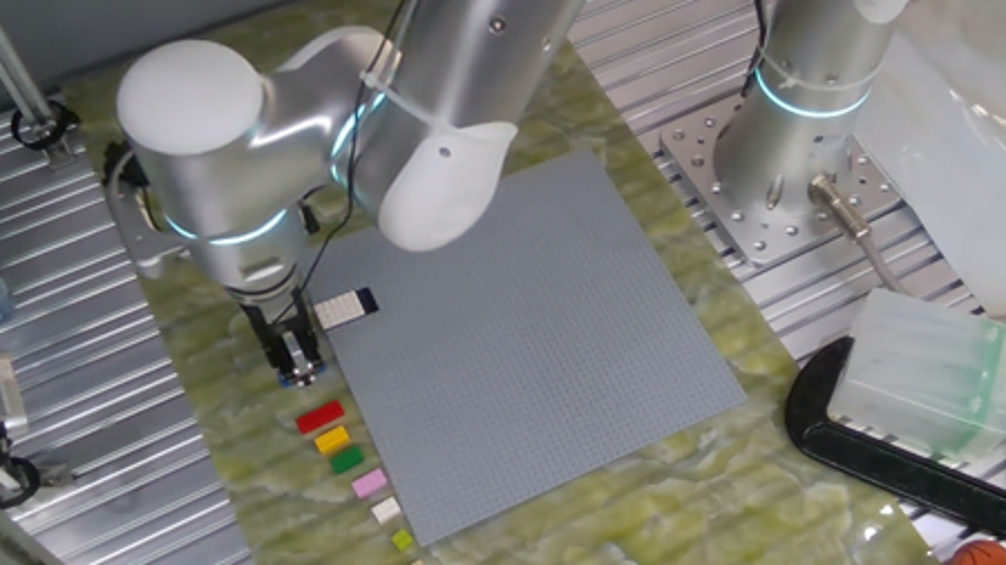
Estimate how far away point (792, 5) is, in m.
0.998
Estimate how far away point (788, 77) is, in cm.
105.1
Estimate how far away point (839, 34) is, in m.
0.981
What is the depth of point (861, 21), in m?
0.962
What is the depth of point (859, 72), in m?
1.033
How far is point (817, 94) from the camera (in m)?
1.054
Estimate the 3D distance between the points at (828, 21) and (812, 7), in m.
0.020
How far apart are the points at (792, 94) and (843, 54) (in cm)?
7.6
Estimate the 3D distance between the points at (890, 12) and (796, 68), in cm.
10.4
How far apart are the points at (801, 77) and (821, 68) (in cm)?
2.5
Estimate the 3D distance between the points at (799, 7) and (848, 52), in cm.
6.5
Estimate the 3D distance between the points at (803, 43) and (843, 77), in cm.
5.8
